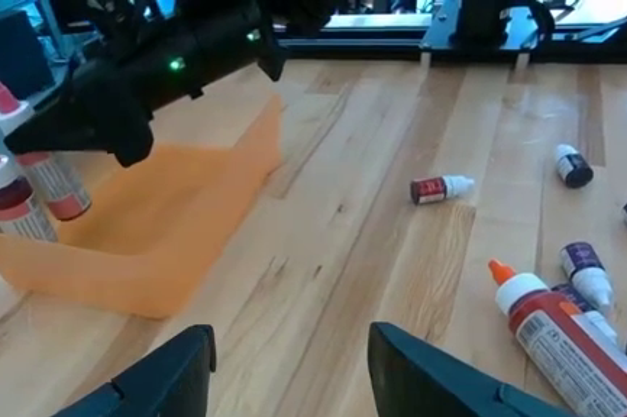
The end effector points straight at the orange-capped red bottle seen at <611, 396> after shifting 153 mm to the right and 72 mm down.
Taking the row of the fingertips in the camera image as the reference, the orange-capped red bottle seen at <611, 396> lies below it.
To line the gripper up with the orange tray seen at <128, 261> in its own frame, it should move 84 mm to the left and 40 mm down.
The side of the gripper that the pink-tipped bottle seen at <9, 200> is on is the left.
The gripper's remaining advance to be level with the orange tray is 173 mm.
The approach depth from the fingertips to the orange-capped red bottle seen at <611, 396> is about 81 mm.
